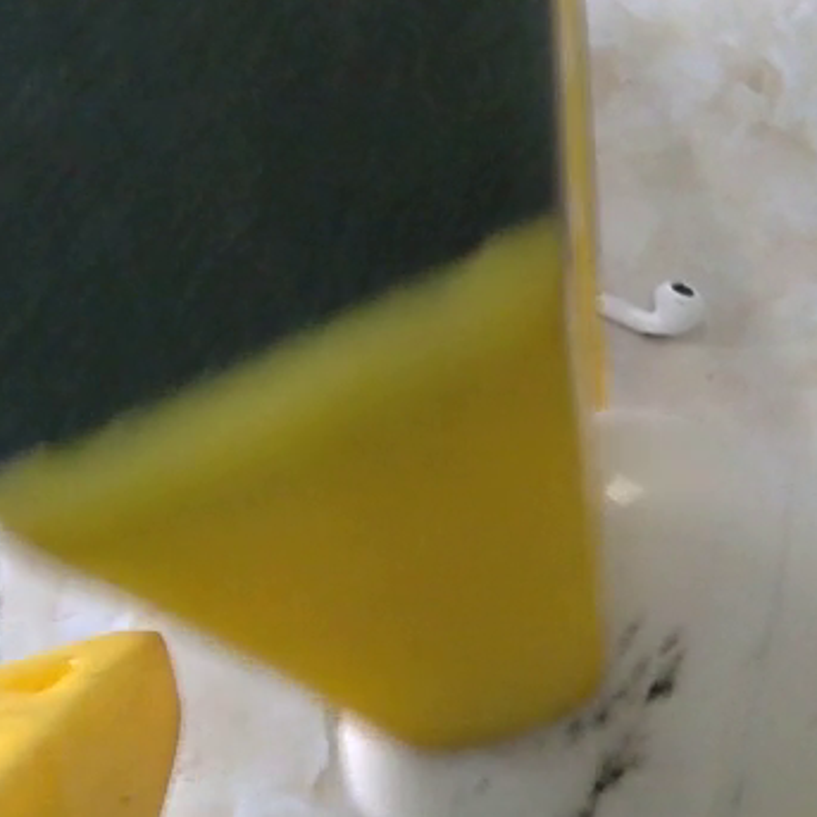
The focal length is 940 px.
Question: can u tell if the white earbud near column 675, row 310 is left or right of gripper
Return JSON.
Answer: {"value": "right"}

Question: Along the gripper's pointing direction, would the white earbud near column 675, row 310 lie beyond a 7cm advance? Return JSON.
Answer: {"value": true}

